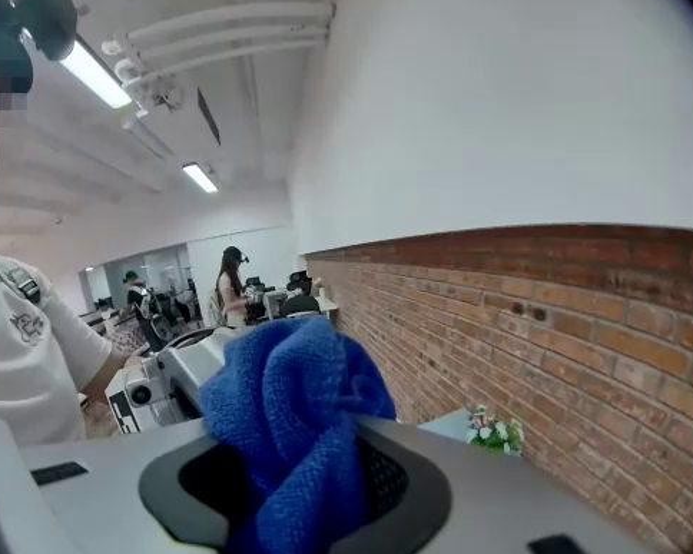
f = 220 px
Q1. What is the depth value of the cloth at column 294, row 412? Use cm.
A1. 7.0 centimetres.

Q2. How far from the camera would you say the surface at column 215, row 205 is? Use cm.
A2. 407.2 centimetres.

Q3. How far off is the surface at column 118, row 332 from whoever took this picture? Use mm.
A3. 2145 millimetres.

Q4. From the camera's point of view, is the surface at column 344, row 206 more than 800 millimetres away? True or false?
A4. True.

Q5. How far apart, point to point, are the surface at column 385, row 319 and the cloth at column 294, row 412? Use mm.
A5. 1397 millimetres.

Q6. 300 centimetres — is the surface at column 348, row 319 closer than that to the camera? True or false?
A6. True.

